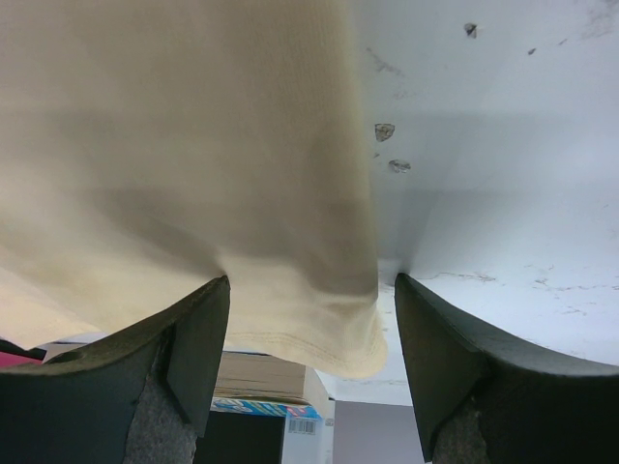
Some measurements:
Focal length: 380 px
Lateral offset, tool tip to the t-shirt near column 290, row 319? Measure in metres. Format: JSON Positive means left. -> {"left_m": 0.010}
